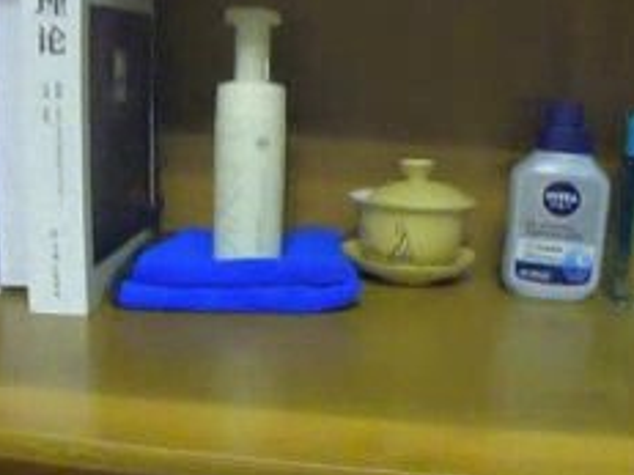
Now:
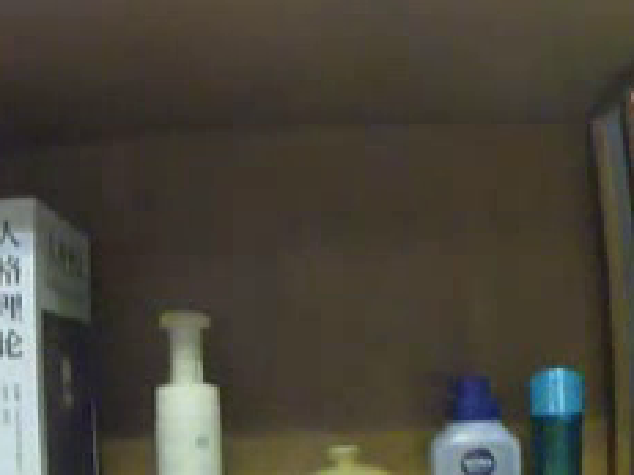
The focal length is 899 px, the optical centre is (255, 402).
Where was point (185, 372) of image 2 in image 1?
[250, 70]
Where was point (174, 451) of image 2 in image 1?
[233, 152]
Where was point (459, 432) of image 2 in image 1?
[545, 162]
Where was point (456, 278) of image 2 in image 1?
[563, 3]
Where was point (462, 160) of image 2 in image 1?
out of view
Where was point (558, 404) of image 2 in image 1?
out of view
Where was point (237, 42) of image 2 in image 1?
out of view
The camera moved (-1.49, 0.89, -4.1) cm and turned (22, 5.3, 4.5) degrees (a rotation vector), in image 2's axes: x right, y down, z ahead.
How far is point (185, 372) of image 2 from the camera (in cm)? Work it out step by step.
In image 1: (250, 70)
Lens distortion: too large to triangulate
Estimated depth ≈ 61.8 cm
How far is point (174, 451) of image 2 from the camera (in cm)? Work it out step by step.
In image 1: (233, 152)
Lens distortion: too large to triangulate
Estimated depth ≈ 60.4 cm
